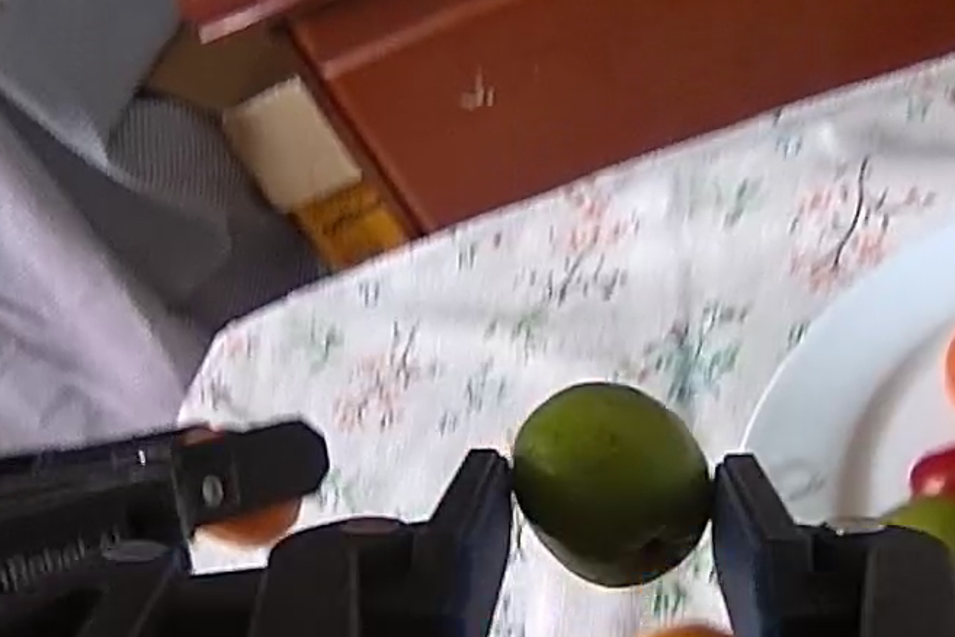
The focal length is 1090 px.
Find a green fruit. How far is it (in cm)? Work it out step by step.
Location: (611, 479)
Edges: (545, 401), (680, 563)
Apparent size = √((680 - 545)² + (563 - 401)²) = 211 px
Physical size ≈ 2.9 cm
Distance from the camera = focal length × physical size / apparent size = 1090 × 2.9 / 211 = 15.0 cm
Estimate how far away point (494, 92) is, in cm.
44.4
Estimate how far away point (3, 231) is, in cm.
57.5
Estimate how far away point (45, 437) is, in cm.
63.9
